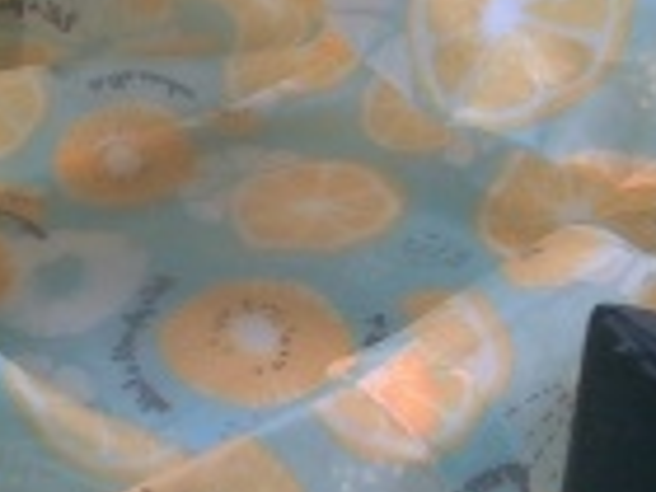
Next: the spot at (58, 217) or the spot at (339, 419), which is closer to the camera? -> The spot at (339, 419)
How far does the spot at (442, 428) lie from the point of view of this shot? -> Around 17.5 centimetres
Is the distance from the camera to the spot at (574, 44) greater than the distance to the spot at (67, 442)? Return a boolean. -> True
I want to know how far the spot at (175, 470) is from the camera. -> Around 15.7 centimetres
